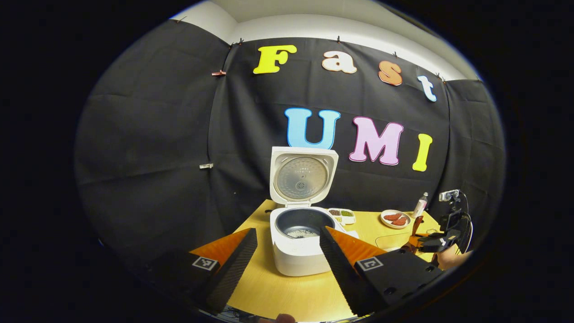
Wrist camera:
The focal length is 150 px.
Input: closest to cam between point (x=405, y=154) and point (x=282, y=237)? Reply in plain English.
Output: It looks like point (x=282, y=237) is nearer.
Input: From point (x=287, y=181), how far is point (x=266, y=81)? Report lengths in centimetres. Roughly is fine. Reply in plain English.
Output: Best guess: 73 centimeters.
Input: In the actual world, point (x=304, y=196) is how far from point (x=195, y=68)? Report lengths in centimetres. Roughly is fine. Reply in plain English.
Output: I get 104 centimeters.
Input: Which has more distance from the camera: point (x=266, y=81) or point (x=304, y=196)? Reply in plain English.
Output: The farther one is point (x=266, y=81).
Input: Estimate the camera's range to point (x=173, y=194). Report lengths in centimetres. Roughly is fine. Reply in plain English.
Output: It's roughly 61 centimeters from the lens.
Input: I want to know how far point (x=287, y=181) is from the camera. Report lengths in centimetres. Roughly is fine. Reply in plain English.
Output: Close to 51 centimeters.
Input: Judging from the image, how far is point (x=405, y=154) from point (x=173, y=194)? Report lengths in centimetres. Roughly is fine. Reply in plain English.
Output: Roughly 142 centimeters.
